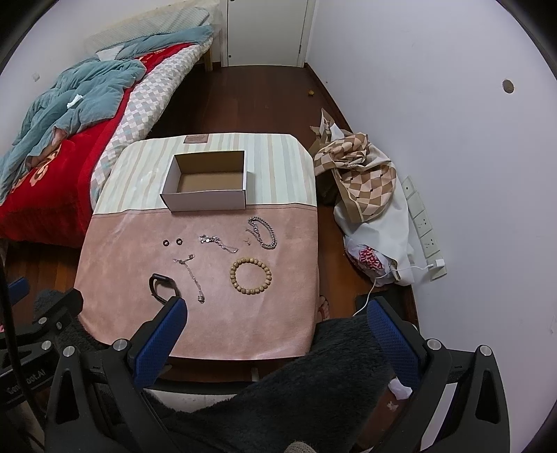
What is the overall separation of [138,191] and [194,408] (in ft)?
1.73

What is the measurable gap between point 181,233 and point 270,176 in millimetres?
256

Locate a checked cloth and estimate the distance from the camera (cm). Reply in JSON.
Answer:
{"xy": [365, 180], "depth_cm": 85.2}

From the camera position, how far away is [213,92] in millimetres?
1493

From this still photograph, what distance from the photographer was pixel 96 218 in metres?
0.42

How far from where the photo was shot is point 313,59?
5.379 ft

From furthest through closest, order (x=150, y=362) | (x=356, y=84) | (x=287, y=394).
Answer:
(x=356, y=84) > (x=287, y=394) > (x=150, y=362)

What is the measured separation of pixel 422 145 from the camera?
2.176 feet

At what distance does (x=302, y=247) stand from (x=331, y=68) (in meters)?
1.70

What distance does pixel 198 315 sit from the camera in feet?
1.20

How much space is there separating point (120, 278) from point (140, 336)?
0.42 meters

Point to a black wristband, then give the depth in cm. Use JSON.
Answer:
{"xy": [163, 289], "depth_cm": 37.7}

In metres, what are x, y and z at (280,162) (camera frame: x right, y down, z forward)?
(0.007, -0.194, 0.542)

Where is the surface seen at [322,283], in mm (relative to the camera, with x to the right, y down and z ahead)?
(190, 192, 867)

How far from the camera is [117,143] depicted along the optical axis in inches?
20.55

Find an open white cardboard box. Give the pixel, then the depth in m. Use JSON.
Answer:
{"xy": [206, 200], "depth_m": 0.427}

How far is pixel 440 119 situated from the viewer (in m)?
0.52

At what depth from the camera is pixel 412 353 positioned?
0.06m

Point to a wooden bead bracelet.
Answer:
[250,276]

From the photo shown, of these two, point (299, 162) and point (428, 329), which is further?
point (428, 329)

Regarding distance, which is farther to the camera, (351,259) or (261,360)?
(351,259)
